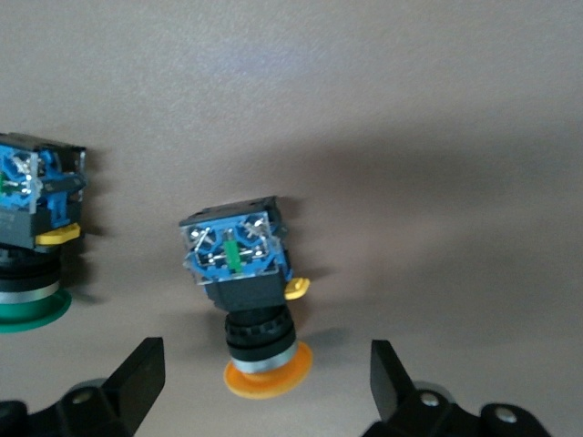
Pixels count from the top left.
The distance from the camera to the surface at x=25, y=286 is 14 centimeters.
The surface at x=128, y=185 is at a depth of 15 centimeters.
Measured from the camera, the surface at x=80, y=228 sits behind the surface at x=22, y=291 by 2 centimeters.
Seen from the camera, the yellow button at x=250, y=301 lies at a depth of 13 centimeters.
